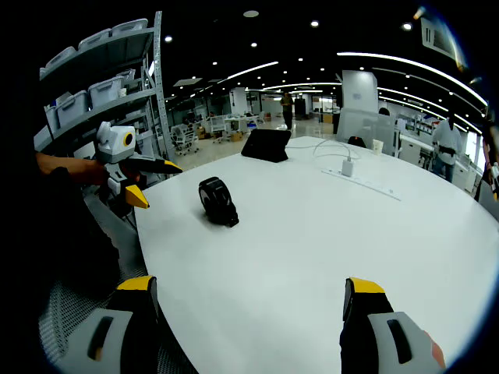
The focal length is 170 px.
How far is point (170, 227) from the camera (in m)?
0.346
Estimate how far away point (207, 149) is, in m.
3.665
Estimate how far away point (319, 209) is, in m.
0.351
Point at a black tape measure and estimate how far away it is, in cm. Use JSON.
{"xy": [214, 191], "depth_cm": 32.0}
